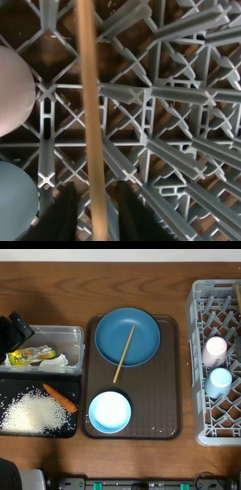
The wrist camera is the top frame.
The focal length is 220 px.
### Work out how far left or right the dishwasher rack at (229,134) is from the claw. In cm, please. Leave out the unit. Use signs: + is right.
15.2

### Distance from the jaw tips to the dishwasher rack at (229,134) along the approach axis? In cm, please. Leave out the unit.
14.2

